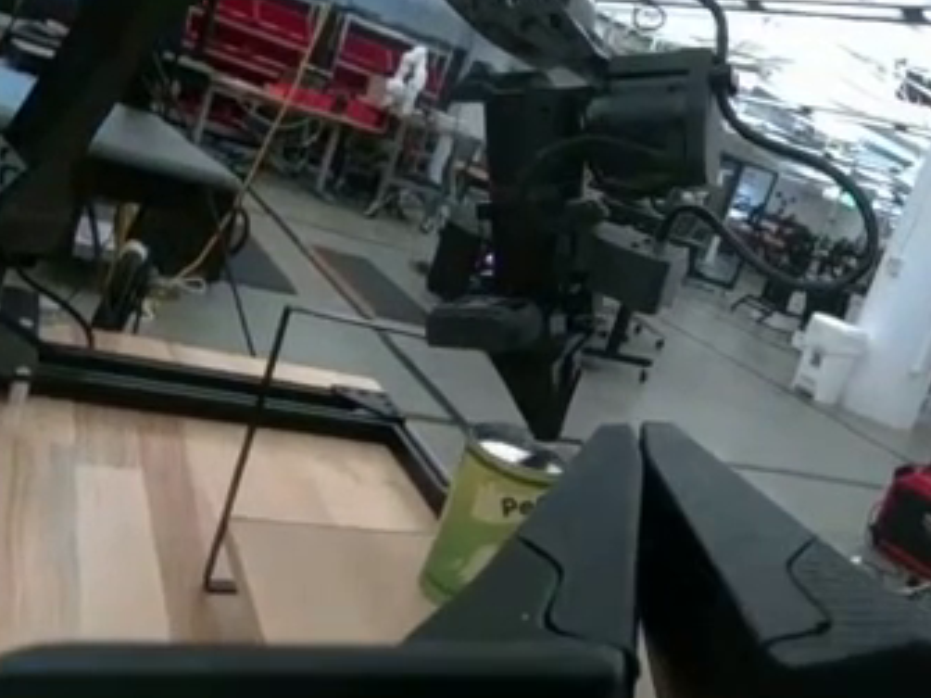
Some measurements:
From the fingertips, the distance to the yellow-green can comes to 400mm.
